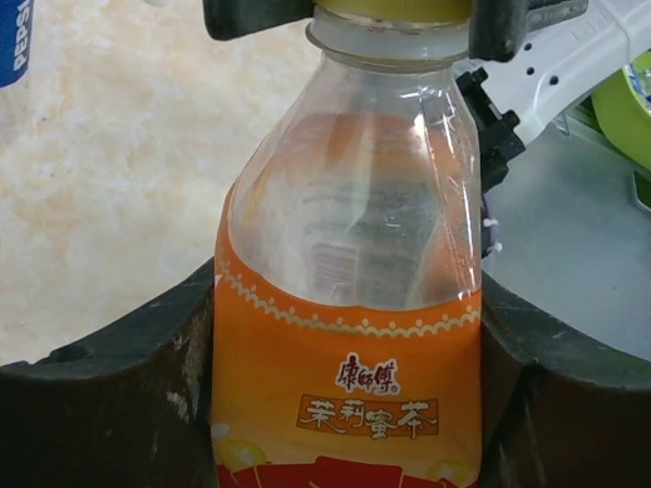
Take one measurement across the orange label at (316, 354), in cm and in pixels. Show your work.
Actual size ≈ 4.7 cm
Edges: (215, 354), (479, 354)
Size in pixels = 479 − 215 = 264 px
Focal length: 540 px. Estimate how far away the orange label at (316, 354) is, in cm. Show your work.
Distance from the camera = focal length × actual size / size in pixels = 540 × 4.7 / 264 = 9.6 cm
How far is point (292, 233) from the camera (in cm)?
9.4
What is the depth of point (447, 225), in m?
0.095
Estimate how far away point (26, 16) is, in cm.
32.0
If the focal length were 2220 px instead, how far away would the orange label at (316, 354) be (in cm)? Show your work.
Distance from the camera = focal length × actual size / size in pixels = 2220 × 4.7 / 264 = 39.5 cm
